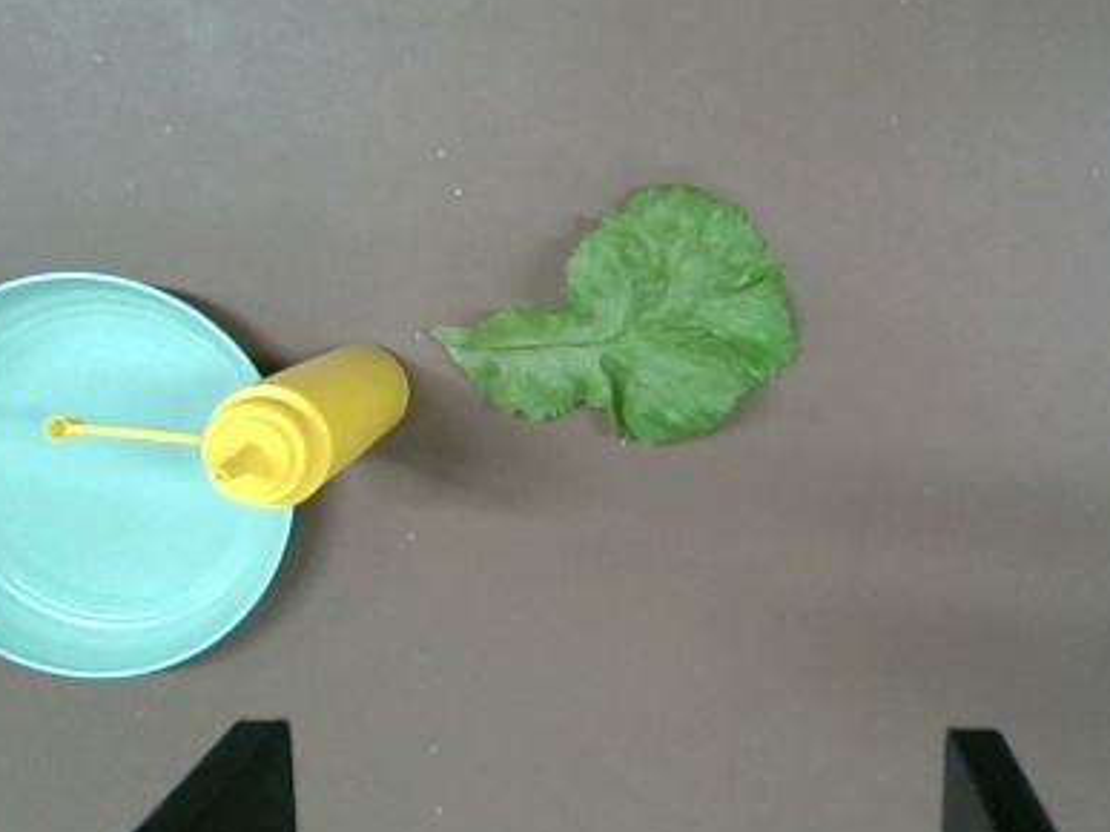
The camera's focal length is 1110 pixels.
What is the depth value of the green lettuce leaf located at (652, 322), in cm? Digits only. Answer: 54.2
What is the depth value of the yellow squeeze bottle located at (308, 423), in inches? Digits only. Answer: 16.9
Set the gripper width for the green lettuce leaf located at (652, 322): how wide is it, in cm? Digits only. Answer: 14.7
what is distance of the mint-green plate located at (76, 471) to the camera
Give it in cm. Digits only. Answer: 55.1
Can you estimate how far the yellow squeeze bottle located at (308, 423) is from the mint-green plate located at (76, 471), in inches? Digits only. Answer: 8.0
